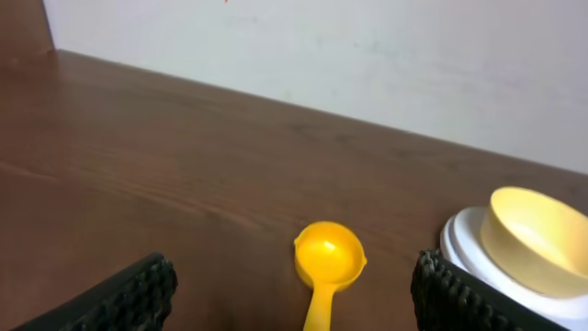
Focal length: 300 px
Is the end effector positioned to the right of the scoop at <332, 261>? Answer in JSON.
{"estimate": false}
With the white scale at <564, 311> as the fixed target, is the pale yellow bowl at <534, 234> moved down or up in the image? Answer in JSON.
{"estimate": "down"}
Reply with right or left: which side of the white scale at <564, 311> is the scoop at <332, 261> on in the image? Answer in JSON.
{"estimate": "left"}
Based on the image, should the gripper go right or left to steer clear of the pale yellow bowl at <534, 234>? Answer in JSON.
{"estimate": "left"}
